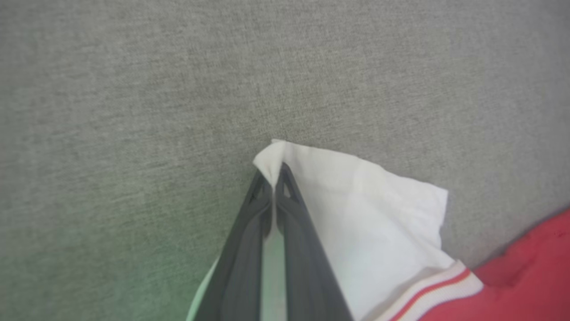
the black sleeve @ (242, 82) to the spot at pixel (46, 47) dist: not found
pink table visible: no
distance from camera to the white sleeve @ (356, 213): 0.109 m
